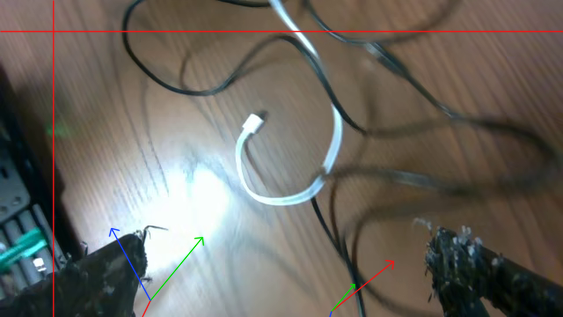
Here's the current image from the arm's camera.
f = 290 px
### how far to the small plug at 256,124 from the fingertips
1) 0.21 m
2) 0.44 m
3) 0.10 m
1

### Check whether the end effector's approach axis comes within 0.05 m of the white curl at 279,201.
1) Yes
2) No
2

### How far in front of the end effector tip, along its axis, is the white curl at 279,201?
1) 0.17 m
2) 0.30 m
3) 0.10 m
1

